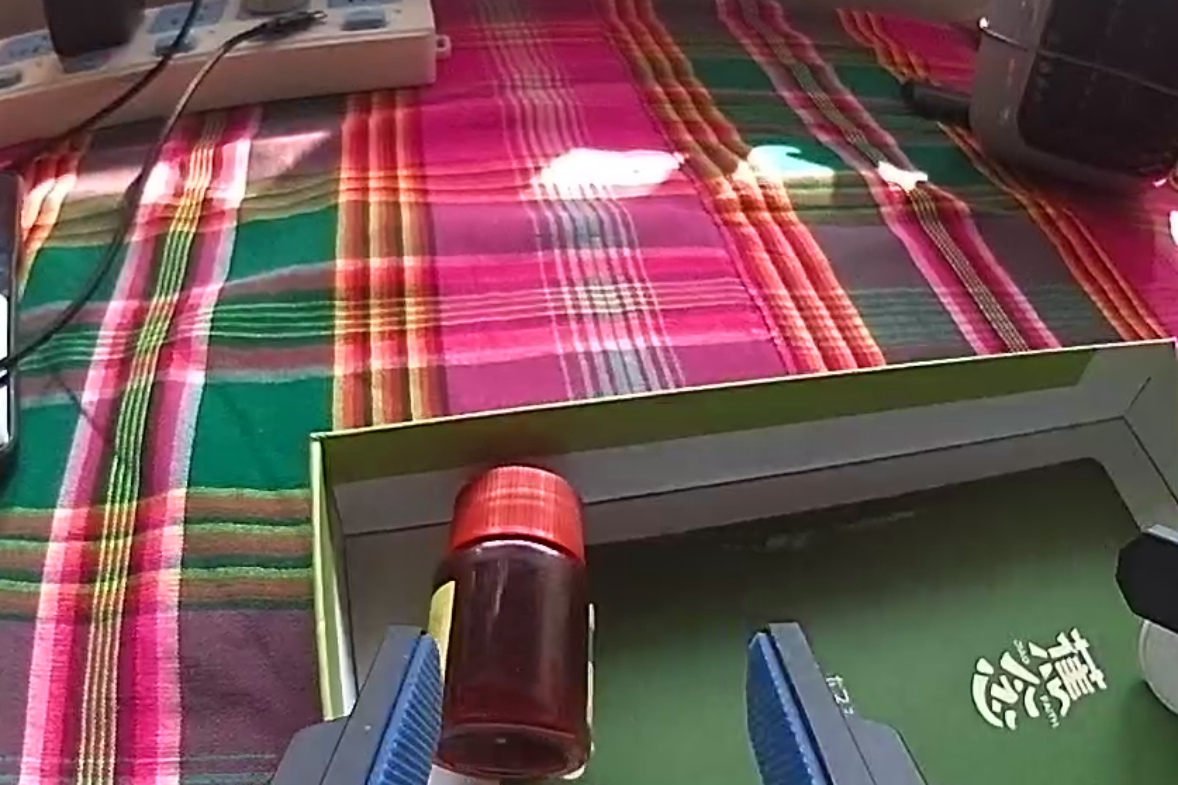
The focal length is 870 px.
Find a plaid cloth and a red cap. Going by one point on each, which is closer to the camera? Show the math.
Plaid cloth: pixel (625, 194), depth ≈ 29.5 cm
Red cap: pixel (515, 500), depth ≈ 15.9 cm
Comparison: 15.9 < 29.5
Answer: red cap
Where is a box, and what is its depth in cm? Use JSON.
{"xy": [945, 519], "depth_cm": 20.9}
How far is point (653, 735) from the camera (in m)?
0.166
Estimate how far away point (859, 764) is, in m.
0.085
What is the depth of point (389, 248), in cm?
25.9
